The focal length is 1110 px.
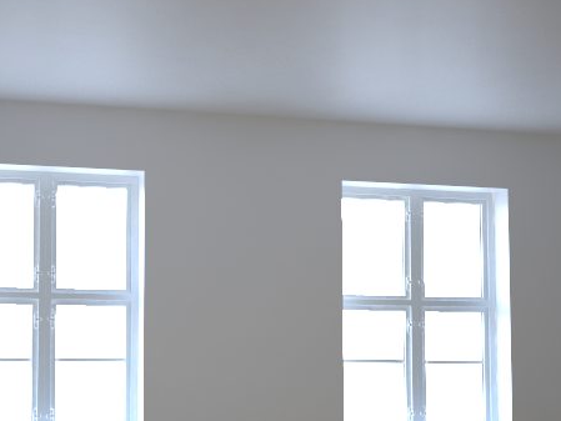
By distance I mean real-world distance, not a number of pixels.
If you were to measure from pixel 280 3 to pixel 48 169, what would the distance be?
234 cm

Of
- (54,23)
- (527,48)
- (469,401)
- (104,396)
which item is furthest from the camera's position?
(469,401)

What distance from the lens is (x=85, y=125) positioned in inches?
269

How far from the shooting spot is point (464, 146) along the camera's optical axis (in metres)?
7.62

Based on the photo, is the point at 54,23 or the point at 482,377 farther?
the point at 482,377

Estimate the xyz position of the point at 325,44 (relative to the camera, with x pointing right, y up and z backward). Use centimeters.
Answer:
(22, 83, -572)

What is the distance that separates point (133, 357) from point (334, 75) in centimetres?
217

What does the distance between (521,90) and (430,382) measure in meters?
2.12

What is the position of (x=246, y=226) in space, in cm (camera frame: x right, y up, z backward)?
(-22, -10, -707)

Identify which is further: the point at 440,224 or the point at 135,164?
the point at 440,224

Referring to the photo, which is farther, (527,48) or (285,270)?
(285,270)

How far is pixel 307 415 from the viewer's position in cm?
700

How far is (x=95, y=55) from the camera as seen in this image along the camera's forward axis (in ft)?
19.2

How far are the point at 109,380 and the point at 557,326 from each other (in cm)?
307

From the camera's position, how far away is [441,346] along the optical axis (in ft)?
25.0

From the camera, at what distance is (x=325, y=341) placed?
7.11 m

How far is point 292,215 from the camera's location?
7.18m

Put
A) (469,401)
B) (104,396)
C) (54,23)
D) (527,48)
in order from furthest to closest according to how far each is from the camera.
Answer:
(469,401)
(104,396)
(527,48)
(54,23)

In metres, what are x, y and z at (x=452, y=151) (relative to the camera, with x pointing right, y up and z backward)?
(1.15, 0.39, -7.59)

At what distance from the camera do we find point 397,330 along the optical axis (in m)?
7.55

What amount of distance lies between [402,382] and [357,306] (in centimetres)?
61

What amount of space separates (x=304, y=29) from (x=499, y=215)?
2.83 meters

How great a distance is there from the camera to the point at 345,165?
289 inches
